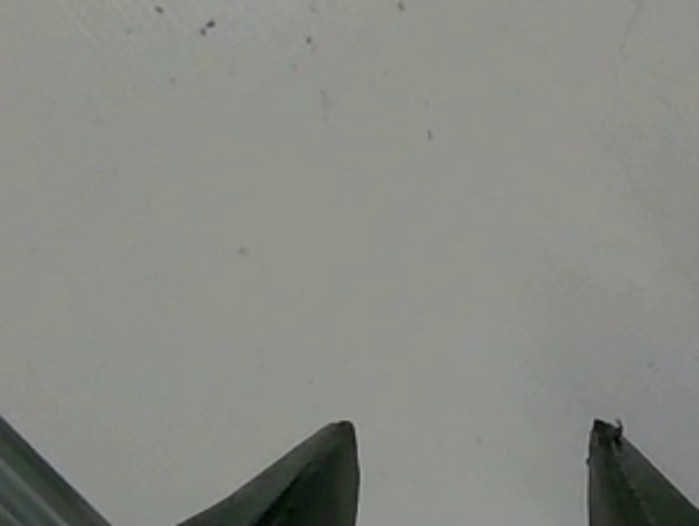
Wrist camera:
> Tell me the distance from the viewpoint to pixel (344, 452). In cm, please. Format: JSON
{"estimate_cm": 14.2}
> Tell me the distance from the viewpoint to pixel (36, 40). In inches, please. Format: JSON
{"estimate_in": 12.8}
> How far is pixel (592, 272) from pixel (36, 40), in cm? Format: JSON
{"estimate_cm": 19.7}
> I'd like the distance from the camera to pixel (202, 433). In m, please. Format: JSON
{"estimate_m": 0.369}
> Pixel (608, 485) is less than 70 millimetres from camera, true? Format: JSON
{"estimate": false}
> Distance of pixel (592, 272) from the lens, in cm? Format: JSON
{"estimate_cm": 29.6}
